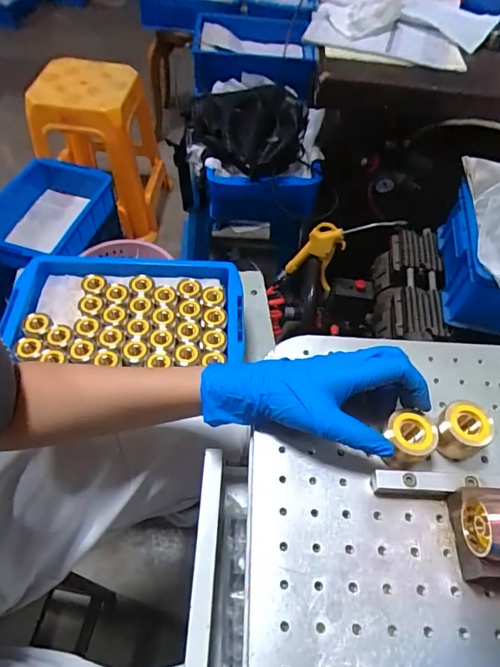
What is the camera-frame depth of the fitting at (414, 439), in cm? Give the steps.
Edge pixels: (408, 410), (408, 468)
Actual size across the line of sight: about 4.8 cm
Size in the image = 468 - 410 = 58 px
Focal length: about 440 px
Distance = focal length * actual size / size in the image = 440 * 4.8 / 58 = 36.4 cm
